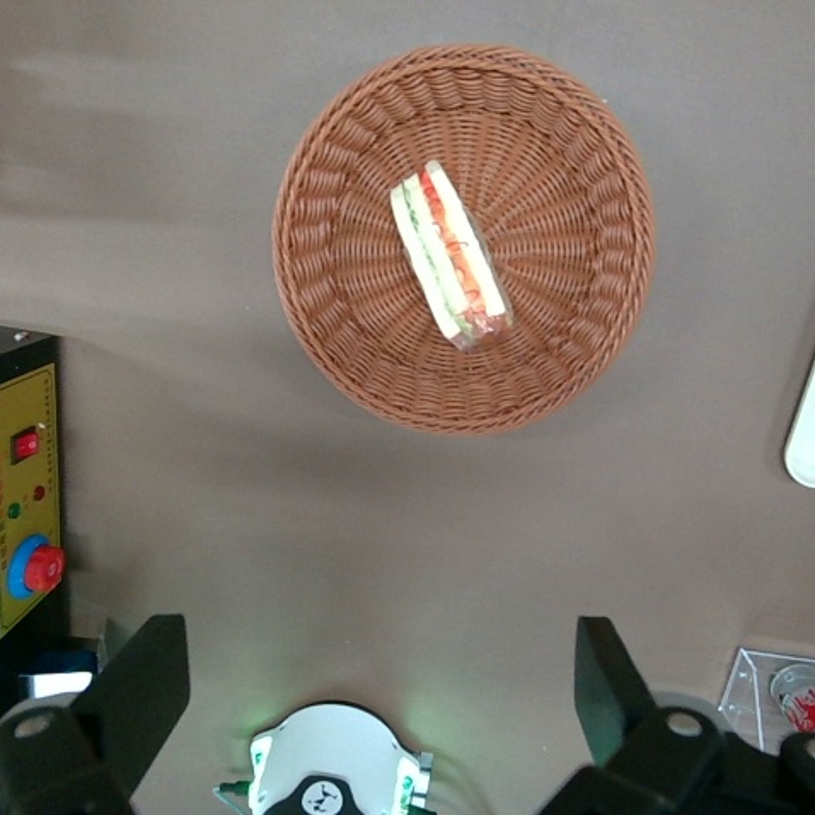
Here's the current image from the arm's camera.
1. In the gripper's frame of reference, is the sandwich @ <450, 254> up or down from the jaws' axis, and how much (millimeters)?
113 mm up
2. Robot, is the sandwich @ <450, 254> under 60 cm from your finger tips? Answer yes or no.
Yes
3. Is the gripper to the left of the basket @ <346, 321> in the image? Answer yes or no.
No
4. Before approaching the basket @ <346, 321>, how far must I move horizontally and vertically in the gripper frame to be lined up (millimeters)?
62 mm left; 64 mm up
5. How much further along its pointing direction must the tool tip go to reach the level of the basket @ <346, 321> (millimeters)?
422 mm
